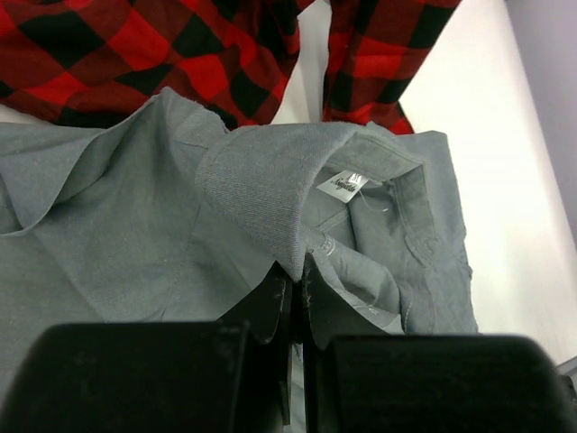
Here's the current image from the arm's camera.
Prompt: Where in the image can you see any shirt?
Response: (135, 226)

Prompt: How far does point (354, 401) lie from the point of view of this shot? In centimetres, please.
Response: 3.0

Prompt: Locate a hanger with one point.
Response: not in this picture

